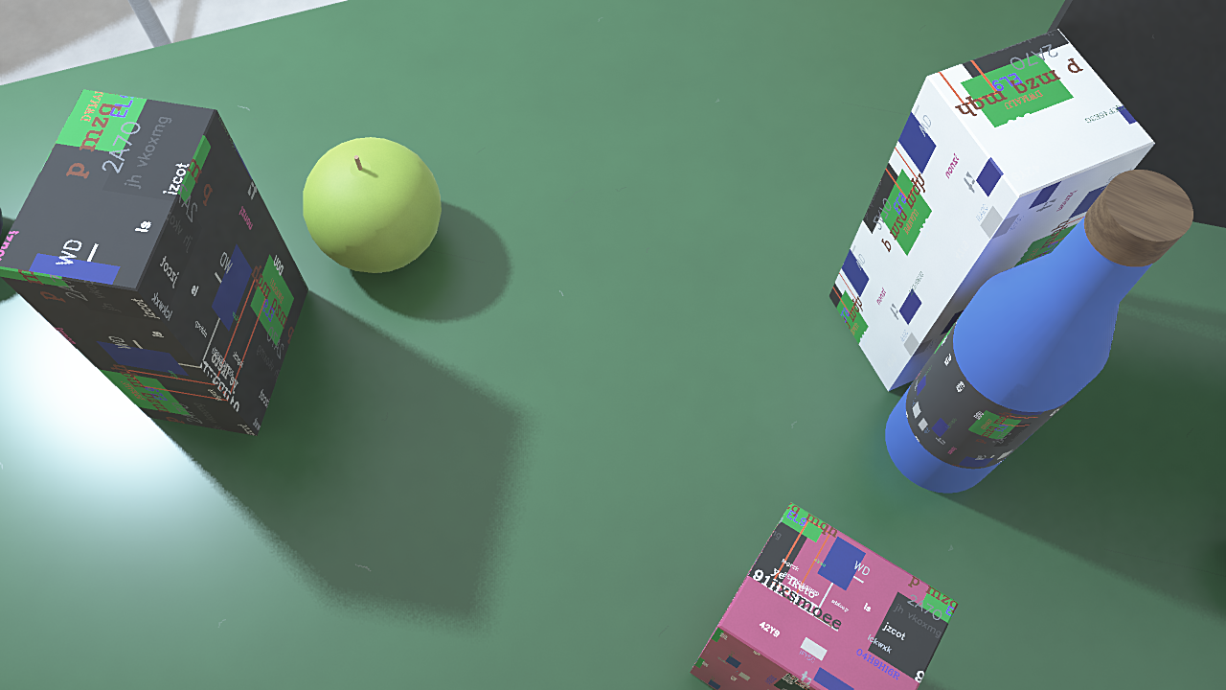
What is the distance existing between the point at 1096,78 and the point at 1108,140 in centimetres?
3.3

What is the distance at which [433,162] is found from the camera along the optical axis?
629mm

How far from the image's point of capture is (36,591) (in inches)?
19.92

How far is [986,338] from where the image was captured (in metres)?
0.421

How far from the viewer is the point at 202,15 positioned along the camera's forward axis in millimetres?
1673

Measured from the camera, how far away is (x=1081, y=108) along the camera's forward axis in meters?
0.414

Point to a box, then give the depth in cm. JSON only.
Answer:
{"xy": [824, 617], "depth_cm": 38.8}

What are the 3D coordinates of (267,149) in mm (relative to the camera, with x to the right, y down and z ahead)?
(-219, -124, 631)

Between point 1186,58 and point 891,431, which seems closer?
point 1186,58

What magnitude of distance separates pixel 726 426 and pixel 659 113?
0.726ft

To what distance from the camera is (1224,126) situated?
18.32 inches

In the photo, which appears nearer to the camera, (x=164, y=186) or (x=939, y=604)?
(x=939, y=604)

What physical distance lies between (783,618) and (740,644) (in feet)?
0.063

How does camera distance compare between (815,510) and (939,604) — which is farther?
(815,510)

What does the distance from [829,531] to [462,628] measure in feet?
0.667

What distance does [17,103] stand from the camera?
64.2cm

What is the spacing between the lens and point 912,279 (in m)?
0.494

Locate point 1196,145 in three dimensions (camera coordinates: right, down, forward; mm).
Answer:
(281, -96, 479)
